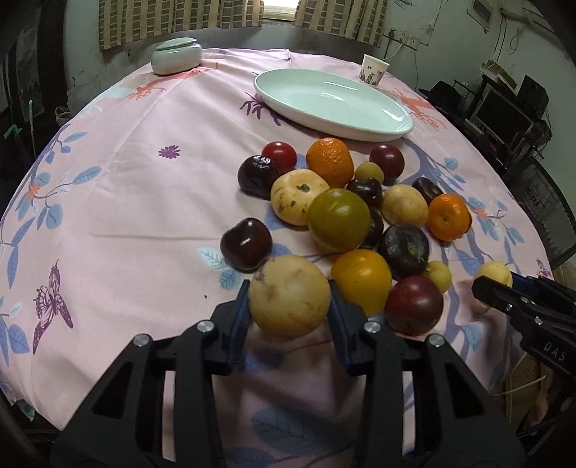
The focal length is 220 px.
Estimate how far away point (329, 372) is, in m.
0.09
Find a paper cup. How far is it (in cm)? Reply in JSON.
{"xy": [373, 70], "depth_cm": 42.4}
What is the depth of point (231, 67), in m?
0.40
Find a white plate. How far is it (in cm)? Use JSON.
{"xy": [333, 104], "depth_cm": 31.8}
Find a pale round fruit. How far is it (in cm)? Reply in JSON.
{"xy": [288, 291], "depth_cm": 9.3}
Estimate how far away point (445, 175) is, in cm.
26.1
